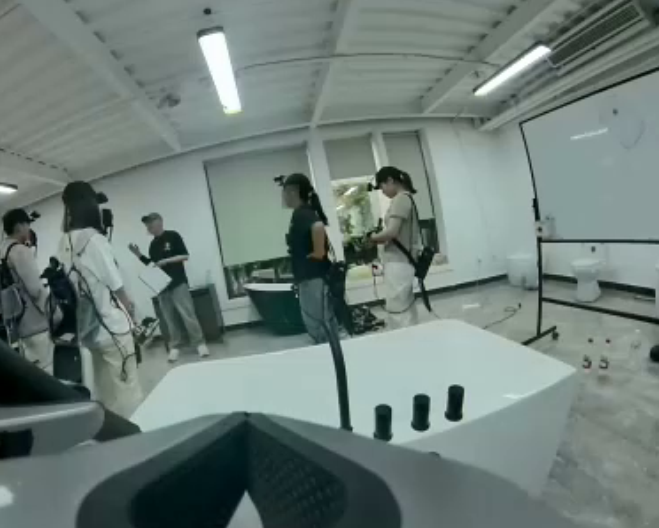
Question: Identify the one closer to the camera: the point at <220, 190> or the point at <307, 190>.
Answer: The point at <307, 190>

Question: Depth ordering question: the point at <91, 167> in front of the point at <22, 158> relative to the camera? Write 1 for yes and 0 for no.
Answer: 0

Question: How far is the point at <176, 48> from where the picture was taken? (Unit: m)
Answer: 1.62 m

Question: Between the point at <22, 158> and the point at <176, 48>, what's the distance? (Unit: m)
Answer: 2.50 m

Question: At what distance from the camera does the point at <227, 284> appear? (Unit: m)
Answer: 3.64 m

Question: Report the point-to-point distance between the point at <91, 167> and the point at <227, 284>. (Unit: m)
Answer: 2.74 m

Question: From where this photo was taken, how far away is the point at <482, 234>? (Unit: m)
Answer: 4.29 m

